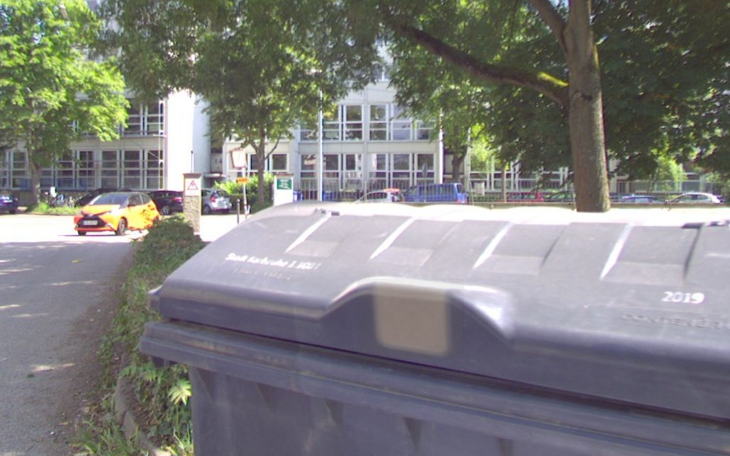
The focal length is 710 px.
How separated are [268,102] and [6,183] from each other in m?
40.9

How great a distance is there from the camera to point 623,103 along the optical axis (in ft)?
44.8

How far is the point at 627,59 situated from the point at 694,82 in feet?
4.21

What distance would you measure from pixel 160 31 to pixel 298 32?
2.50m

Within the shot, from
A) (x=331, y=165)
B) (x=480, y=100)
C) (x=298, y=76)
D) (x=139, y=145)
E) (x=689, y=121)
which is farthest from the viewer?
(x=331, y=165)

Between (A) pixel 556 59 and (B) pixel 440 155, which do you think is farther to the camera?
(B) pixel 440 155

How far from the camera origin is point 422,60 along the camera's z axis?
1747 cm

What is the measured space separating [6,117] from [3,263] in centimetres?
2499

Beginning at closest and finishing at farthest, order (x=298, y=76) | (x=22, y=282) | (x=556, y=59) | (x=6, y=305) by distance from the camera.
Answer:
(x=6, y=305), (x=22, y=282), (x=556, y=59), (x=298, y=76)

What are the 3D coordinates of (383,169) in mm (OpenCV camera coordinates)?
(1397, -4740, 58915)

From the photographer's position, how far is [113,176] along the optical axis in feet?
167

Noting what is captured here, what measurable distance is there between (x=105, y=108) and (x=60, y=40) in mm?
6727

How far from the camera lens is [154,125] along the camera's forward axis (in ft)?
184

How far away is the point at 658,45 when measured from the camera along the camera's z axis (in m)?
15.5

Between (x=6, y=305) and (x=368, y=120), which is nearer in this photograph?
(x=6, y=305)

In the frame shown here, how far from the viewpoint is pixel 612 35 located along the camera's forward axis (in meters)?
13.8

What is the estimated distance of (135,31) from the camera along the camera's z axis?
9304 mm

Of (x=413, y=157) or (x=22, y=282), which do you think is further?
(x=413, y=157)

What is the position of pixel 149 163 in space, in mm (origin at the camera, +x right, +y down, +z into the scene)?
(-17596, -5089, 55974)

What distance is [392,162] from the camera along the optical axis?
2140 inches

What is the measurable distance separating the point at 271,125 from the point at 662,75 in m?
8.56

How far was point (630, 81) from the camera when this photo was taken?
46.8 ft

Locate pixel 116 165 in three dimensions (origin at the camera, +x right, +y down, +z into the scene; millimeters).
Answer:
(-17766, -4324, 48680)
